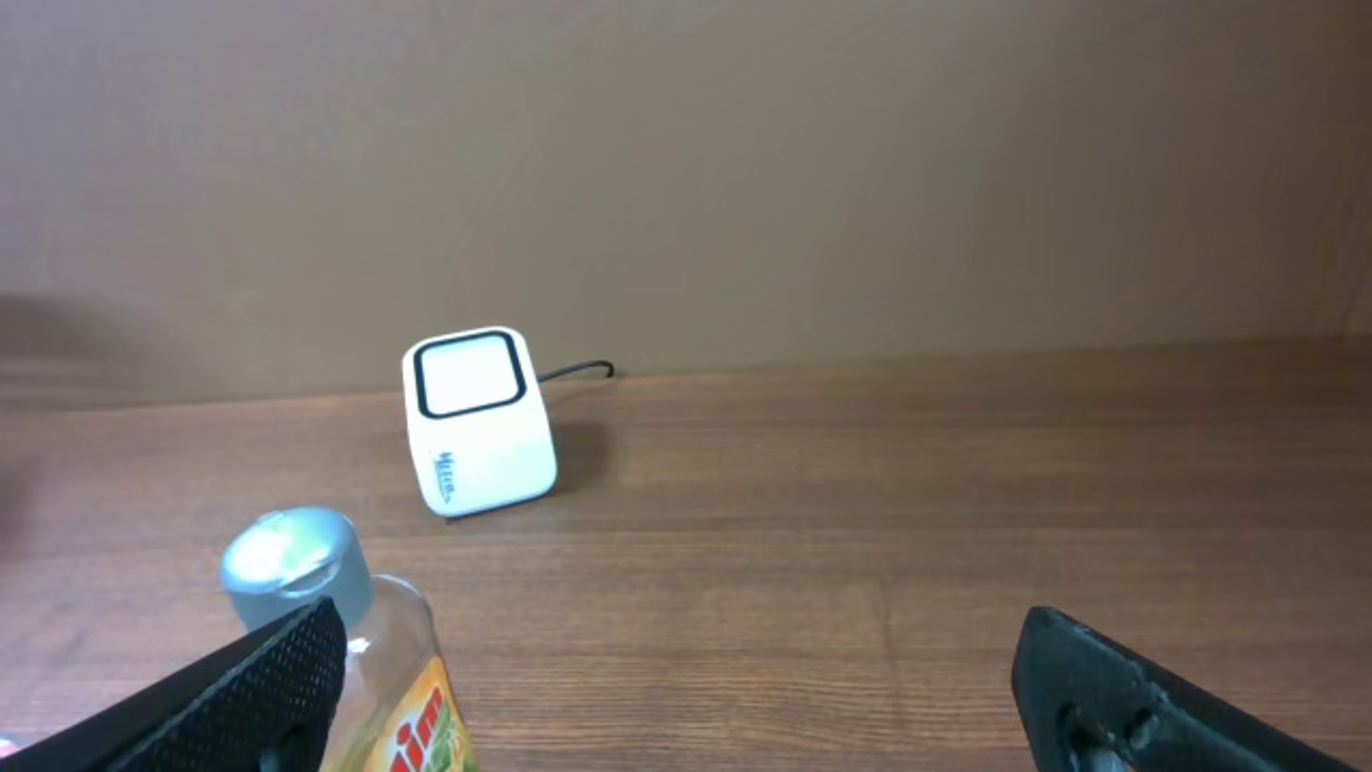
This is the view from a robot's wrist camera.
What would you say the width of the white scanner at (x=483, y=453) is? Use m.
Roughly 0.086 metres
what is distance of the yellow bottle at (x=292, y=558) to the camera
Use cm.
Roughly 16.8 centimetres
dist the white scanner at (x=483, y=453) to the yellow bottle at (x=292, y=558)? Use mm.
Roughly 284 millimetres
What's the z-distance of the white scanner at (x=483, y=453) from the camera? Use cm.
Roughly 44.9 centimetres
